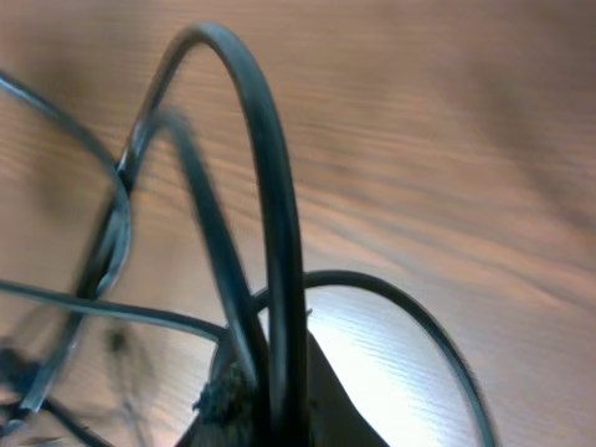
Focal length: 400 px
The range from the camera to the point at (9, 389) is 402 mm.
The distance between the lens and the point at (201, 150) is 345 mm.
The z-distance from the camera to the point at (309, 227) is 308 mm.
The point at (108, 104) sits 385 mm from the camera.
